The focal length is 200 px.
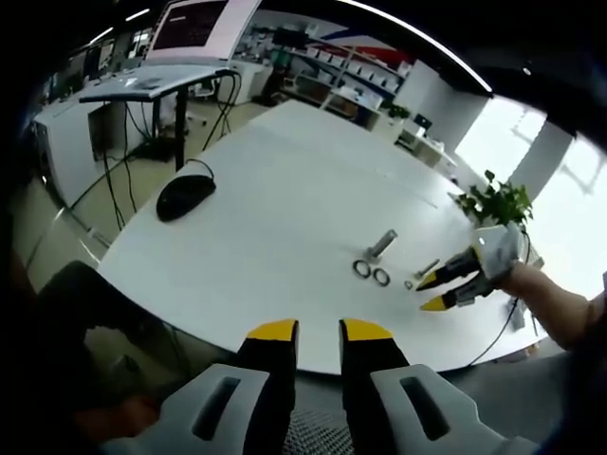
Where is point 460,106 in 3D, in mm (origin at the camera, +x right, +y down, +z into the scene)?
(3505, -2992, 3190)

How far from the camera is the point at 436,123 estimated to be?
158.27 inches

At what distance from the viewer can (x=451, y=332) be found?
0.290 meters

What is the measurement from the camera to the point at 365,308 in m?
0.269

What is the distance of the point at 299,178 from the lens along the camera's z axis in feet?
1.392

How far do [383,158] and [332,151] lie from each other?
0.301m

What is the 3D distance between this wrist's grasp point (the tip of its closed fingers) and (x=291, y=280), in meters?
0.139

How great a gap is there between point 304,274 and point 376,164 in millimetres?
564

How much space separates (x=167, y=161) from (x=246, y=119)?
1.508 m

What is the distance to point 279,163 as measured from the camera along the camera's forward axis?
0.439 meters

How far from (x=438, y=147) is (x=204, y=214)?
3.848 meters

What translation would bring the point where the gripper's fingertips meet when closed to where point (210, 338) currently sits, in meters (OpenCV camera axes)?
(-0.111, 0.066, 0.046)

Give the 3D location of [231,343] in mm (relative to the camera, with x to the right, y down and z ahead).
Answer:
(-90, 122, 177)

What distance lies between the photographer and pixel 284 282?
0.253 meters

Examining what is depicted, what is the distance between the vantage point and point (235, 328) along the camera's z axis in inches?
7.48

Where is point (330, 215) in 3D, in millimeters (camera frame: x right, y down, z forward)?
(28, -28, 380)

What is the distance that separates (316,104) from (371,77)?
165.4 centimetres

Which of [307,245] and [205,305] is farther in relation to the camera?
[307,245]

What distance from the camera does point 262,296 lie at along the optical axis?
22.9 cm

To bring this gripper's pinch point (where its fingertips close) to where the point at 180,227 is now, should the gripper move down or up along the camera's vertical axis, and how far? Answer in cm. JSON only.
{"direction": "up", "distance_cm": 5.5}

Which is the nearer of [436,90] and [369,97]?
[369,97]

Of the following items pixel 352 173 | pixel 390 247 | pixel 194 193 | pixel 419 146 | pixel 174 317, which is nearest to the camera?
pixel 174 317

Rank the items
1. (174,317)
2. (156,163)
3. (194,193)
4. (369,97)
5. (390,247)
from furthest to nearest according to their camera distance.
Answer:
(369,97)
(156,163)
(390,247)
(194,193)
(174,317)

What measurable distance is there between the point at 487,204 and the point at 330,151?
814 mm

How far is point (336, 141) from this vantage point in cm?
69.0

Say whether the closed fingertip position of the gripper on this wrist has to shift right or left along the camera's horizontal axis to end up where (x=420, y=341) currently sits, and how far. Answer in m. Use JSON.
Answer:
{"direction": "right", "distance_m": 0.173}

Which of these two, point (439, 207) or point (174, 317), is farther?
point (439, 207)
